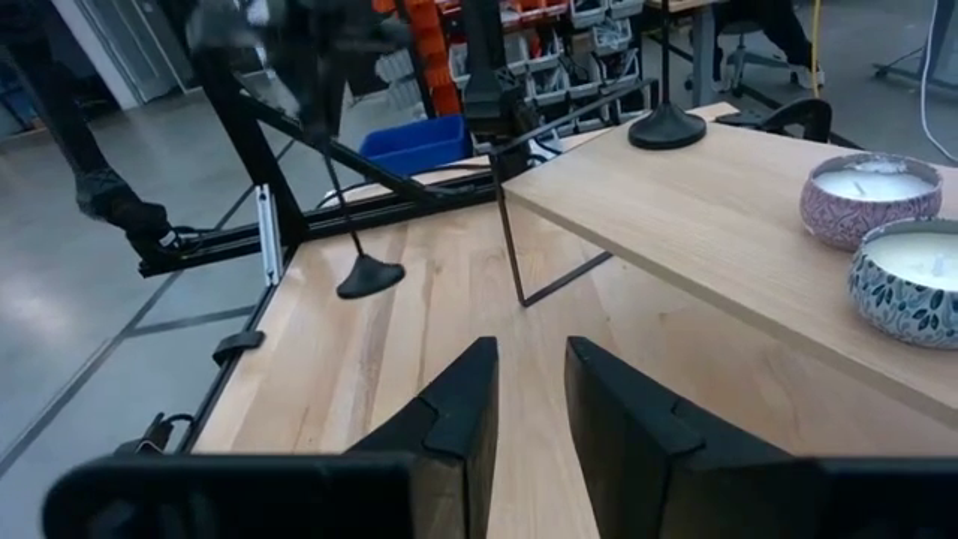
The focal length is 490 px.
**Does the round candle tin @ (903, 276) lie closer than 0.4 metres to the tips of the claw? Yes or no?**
Yes.

